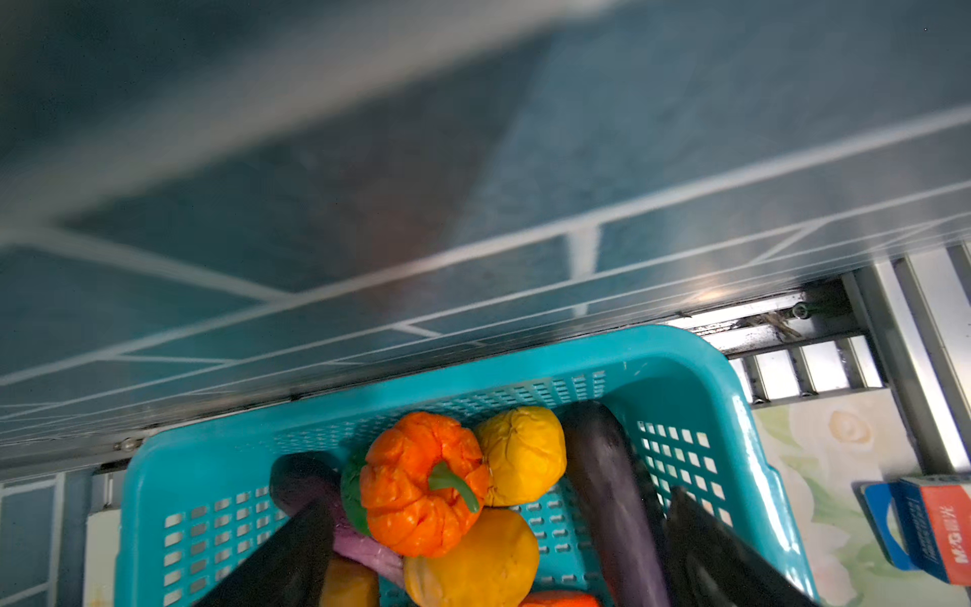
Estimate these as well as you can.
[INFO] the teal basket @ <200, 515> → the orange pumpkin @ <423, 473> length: 18.4 cm
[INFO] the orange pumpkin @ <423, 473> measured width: 6.4 cm
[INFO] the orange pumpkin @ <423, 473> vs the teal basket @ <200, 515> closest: The orange pumpkin
